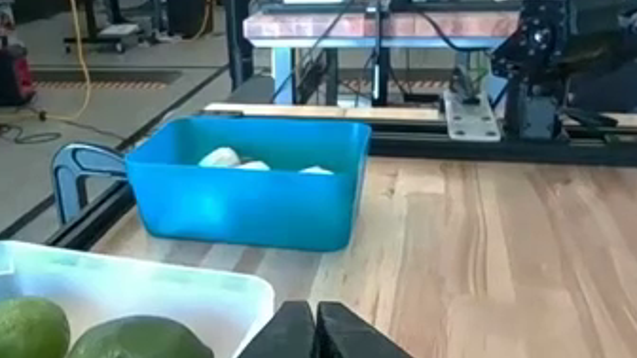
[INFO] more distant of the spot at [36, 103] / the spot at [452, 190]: The spot at [36, 103].
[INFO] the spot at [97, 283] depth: 32.9 cm.
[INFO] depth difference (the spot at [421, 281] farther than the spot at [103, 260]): 10.7 cm.
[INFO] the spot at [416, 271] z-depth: 44.5 cm.
